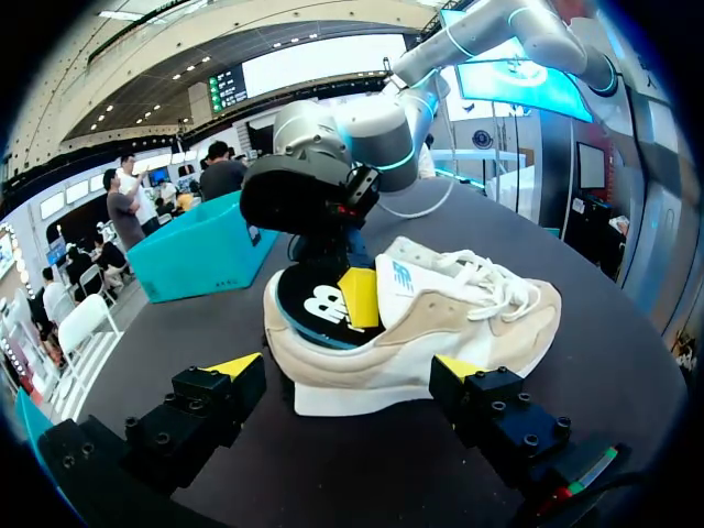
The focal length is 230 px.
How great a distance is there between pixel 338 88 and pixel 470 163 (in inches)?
181.95

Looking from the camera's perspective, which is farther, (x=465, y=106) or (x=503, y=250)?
(x=465, y=106)

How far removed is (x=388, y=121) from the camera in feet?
0.747

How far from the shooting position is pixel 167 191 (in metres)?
4.178

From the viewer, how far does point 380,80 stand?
209.73 inches

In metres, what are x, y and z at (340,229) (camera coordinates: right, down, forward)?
(-0.008, -0.036, 0.204)

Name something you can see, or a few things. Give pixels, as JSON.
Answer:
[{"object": "shoe", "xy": [440, 323]}]

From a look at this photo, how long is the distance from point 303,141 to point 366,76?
24.465 feet

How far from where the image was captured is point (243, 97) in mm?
5026

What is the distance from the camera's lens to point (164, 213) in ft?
12.729

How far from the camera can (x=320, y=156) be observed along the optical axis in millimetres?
218

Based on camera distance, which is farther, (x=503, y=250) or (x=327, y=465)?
(x=503, y=250)

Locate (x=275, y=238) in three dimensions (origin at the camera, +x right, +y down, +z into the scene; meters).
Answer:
(-0.190, -0.081, 0.575)

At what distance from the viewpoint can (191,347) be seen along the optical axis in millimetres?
274

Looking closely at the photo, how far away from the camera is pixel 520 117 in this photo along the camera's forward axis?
75.46 inches

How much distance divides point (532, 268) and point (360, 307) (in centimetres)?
32.5

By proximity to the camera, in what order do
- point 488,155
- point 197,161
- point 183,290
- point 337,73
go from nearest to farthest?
point 183,290, point 488,155, point 337,73, point 197,161

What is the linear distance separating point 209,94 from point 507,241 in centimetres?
829.7
